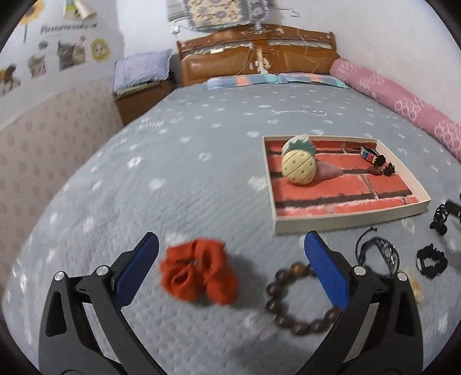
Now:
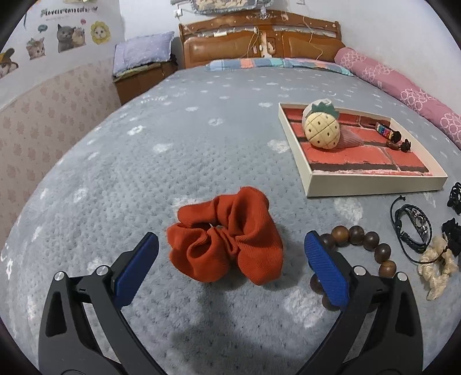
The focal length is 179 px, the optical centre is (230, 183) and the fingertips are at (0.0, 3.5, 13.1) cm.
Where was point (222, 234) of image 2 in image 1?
[196, 270]
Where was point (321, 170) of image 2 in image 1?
[292, 208]
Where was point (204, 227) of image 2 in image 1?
[183, 264]
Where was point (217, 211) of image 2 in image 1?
[194, 252]
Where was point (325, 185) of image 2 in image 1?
[289, 226]
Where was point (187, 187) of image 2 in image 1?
[177, 224]
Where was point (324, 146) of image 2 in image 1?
[299, 182]
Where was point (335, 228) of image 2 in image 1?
[293, 265]
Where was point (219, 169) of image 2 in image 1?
[203, 208]
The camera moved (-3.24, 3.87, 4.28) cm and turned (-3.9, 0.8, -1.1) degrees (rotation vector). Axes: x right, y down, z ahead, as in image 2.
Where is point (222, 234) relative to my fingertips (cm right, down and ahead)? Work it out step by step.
Same point in image 1: (196, 270)
Lens distortion: too large to triangulate
Estimated depth ≈ 12.6 cm
Right of the camera = (x - centre x) × depth / focal length = (222 - 230) × 12.6 / 179 = -0.6 cm
Down from the camera = (y - centre y) × depth / focal length = (234 - 183) × 12.6 / 179 = 3.6 cm
Offset = (right, down, depth) - fingertips = (-0.6, 3.6, 12.6) - (0.0, 3.5, 13.1) = (-0.6, 0.1, -0.5) cm
Between the fingers? yes
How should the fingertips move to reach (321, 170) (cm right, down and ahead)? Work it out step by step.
Same point in image 1: (292, 208)
Lens distortion: too large to triangulate
Estimated depth ≈ 22.1 cm
Right of the camera ≈ 12.5 cm
Down from the camera ≈ -1.8 cm
Offset = (right, down, depth) - fingertips = (12.5, -1.8, 22.1) - (0.0, 3.5, 13.1) = (12.5, -5.3, 9.0) cm
Between the fingers? no
